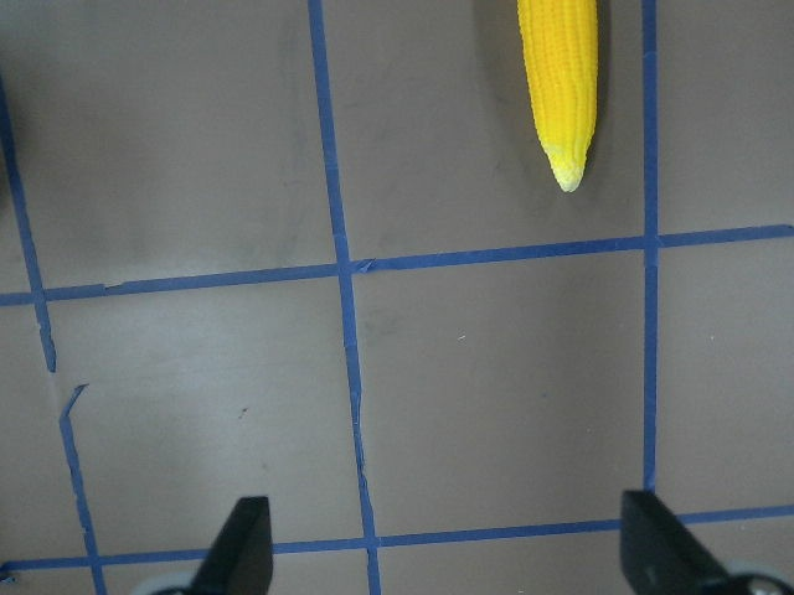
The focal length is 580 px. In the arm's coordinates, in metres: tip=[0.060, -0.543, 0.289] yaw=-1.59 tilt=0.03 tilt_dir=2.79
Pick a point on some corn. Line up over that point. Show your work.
Corn: at (562, 74)
Going straight down, the gripper lands at: (421, 322)
Error right in the picture ≈ 0.095 m
Error up in the picture ≈ 0.173 m
Picture right, in the arm's axes = (cos(yaw), sin(yaw)) = (cos(-1.59), sin(-1.59)) = (-0.019, -1.000)
Picture up, in the arm's axes = (-sin(yaw), cos(yaw)) = (1.000, -0.019)
Move = error right × picture right + error up × picture up = 0.095 × (-0.019, -1.000) + 0.173 × (1.000, -0.019) = (0.171, -0.098) m
Target = tip + move = (0.060, -0.543) + (0.171, -0.098) = (0.231, -0.641) m
Distance to move = √(0.171² + (-0.098)²) = 0.197 m
Lined up before the move (within 0.02 m)? 0.197 ≥ 0.02, so no
